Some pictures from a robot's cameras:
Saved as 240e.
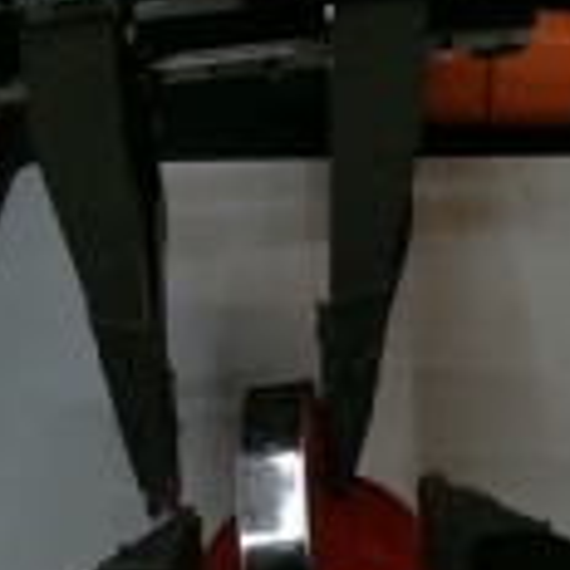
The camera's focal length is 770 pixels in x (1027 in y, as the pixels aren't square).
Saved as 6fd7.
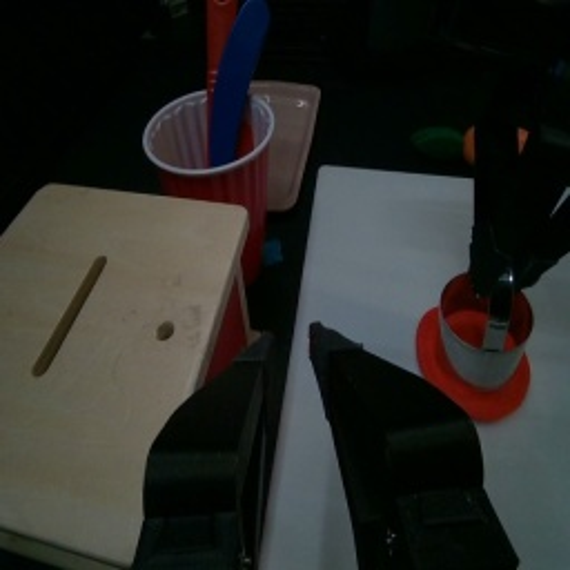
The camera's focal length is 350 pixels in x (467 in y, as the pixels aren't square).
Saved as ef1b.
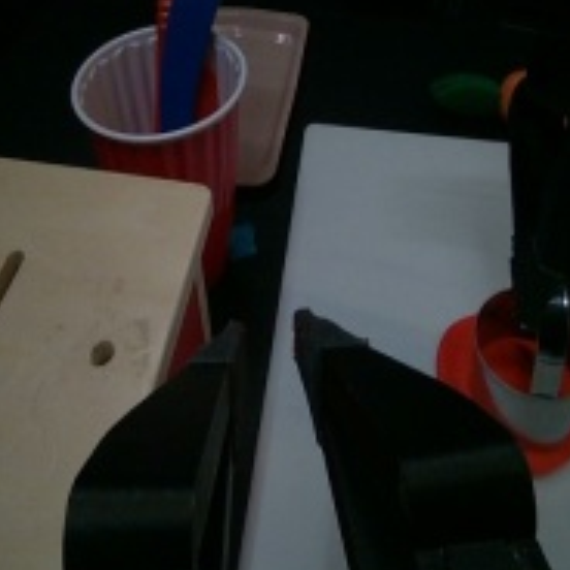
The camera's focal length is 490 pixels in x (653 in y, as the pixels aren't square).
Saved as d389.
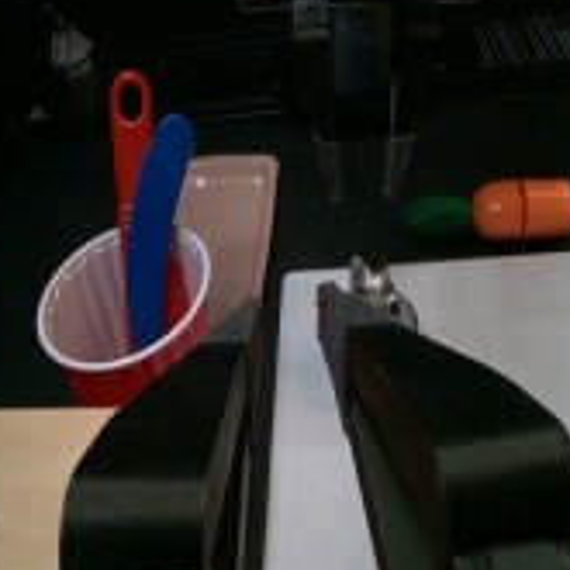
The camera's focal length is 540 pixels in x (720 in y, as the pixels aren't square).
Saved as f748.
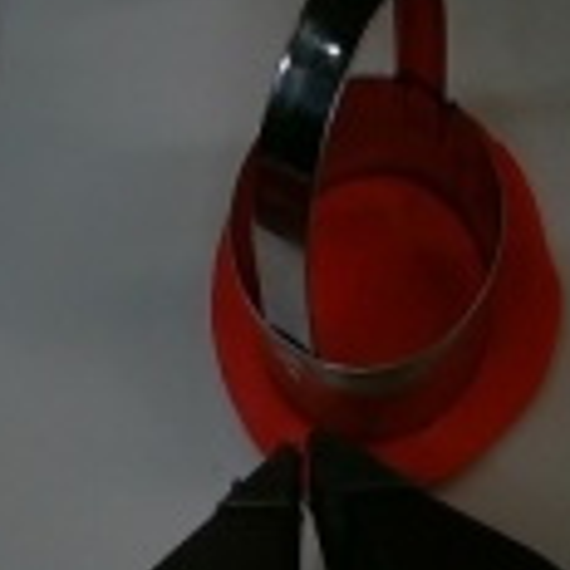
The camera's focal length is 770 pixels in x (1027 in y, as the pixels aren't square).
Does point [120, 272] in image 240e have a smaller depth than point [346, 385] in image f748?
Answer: no
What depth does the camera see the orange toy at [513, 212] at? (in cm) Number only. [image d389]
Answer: 40.5
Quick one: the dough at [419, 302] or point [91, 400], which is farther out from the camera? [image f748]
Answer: point [91, 400]
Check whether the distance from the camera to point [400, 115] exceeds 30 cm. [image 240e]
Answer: no
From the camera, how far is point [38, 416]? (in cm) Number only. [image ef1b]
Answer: 15.7
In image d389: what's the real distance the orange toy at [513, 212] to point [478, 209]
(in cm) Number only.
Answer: 2.5
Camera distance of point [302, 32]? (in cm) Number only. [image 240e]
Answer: 16.5
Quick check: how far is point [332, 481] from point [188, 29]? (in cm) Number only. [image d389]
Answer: 57.3
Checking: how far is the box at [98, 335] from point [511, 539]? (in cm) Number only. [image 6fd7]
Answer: 23.9
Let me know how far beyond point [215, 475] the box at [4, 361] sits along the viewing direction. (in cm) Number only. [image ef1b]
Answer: 7.8
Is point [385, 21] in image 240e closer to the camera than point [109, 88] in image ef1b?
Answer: yes
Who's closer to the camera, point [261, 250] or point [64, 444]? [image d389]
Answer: point [64, 444]
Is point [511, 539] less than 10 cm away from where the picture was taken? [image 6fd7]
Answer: no
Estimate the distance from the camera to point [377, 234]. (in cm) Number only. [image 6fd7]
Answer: 33.3
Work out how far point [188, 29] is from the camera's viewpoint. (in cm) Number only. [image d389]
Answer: 74.3
